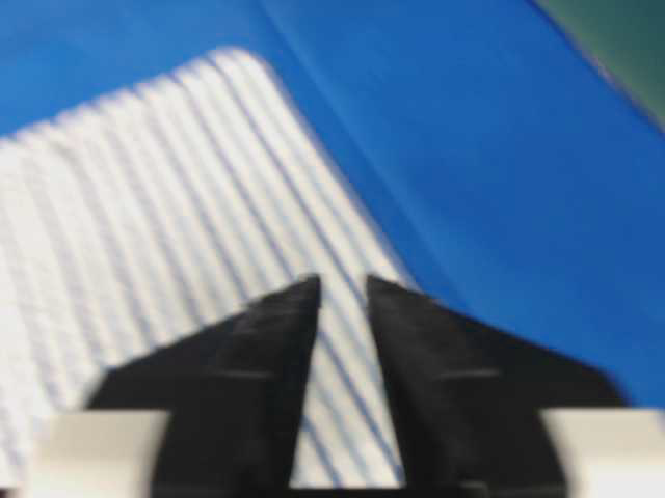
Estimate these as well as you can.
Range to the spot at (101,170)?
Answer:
~0.426 m
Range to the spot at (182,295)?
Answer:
~0.371 m
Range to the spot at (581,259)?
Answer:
~0.362 m
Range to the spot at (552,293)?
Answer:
~0.353 m
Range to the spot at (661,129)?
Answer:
~0.404 m
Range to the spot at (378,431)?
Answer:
~0.326 m
